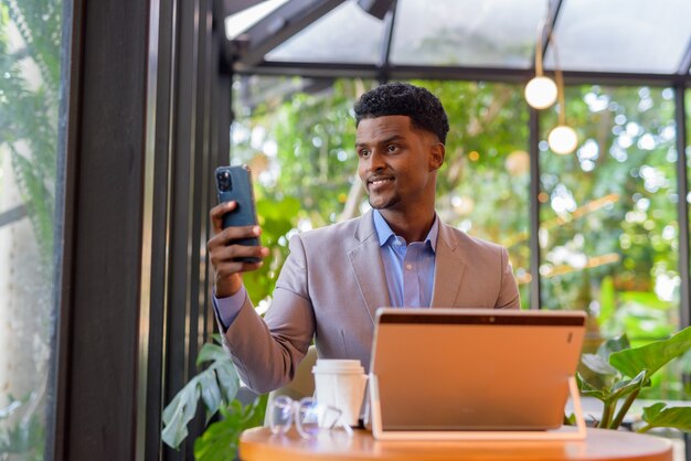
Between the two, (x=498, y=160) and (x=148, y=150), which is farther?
(x=498, y=160)

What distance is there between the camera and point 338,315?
253cm

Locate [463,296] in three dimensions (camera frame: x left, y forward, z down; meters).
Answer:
(-0.30, 2.55, 0.17)

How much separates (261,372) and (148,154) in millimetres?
587

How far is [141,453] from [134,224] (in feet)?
1.78

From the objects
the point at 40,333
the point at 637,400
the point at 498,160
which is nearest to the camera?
the point at 40,333

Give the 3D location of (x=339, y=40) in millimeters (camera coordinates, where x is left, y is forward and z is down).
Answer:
(40, 6566, -1252)

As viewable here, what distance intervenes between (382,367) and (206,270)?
3476 millimetres

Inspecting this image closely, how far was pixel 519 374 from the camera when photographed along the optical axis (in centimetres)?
176

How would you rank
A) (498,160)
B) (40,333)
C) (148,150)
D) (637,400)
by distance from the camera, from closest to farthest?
(40,333) < (148,150) < (637,400) < (498,160)

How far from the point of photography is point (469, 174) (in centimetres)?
754

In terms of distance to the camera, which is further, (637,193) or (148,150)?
(637,193)

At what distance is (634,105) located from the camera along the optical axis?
298 inches

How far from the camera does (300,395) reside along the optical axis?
305cm

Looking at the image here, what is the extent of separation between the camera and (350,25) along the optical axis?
256 inches

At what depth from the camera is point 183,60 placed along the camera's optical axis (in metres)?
3.81

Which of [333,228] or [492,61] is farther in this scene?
[492,61]

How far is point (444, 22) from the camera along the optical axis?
6.62 m

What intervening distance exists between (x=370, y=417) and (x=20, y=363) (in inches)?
26.4

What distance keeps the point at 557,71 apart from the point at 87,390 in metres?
5.03

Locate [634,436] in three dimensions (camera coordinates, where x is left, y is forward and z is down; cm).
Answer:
(-55, 190, 39)

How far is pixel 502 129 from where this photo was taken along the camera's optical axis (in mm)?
7449

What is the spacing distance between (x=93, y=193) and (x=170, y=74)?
1410 millimetres
